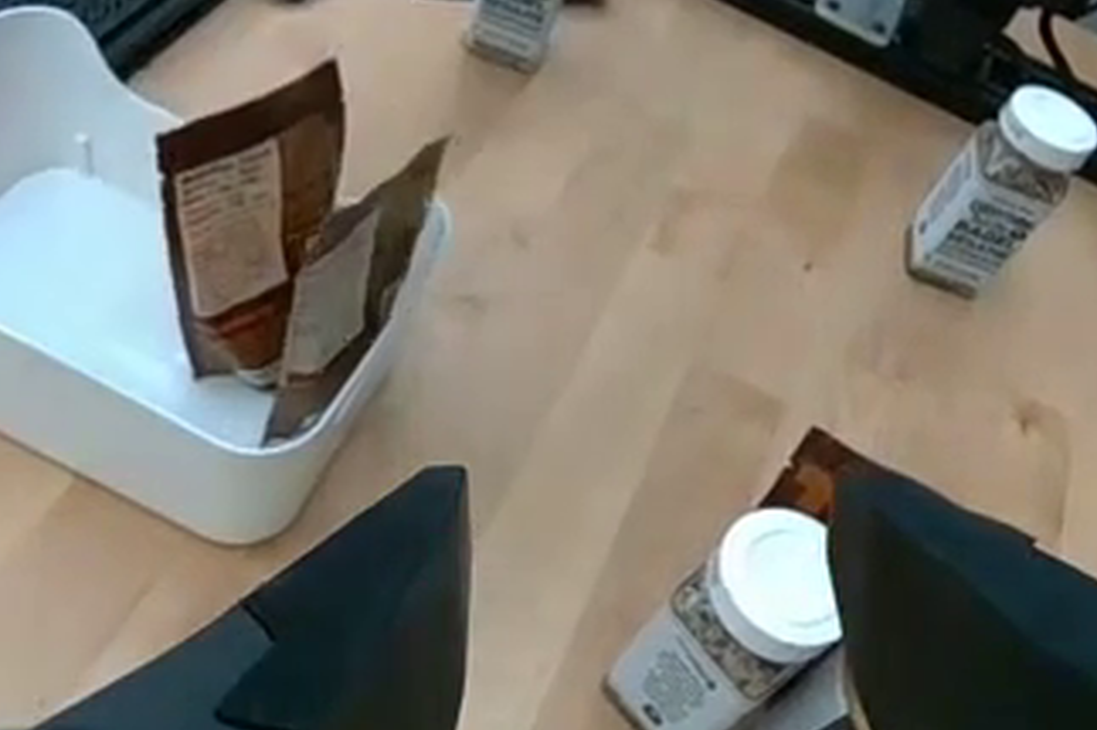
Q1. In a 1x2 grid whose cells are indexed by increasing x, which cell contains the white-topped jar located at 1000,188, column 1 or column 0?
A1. column 1

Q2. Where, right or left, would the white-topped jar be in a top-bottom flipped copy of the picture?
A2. right

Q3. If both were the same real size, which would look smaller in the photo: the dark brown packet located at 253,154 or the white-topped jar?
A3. the white-topped jar

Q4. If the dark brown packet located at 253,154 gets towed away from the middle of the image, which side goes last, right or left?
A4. right

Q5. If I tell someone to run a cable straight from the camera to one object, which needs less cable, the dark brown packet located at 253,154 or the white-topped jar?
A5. the dark brown packet

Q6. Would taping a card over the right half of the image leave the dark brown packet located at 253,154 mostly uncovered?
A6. yes

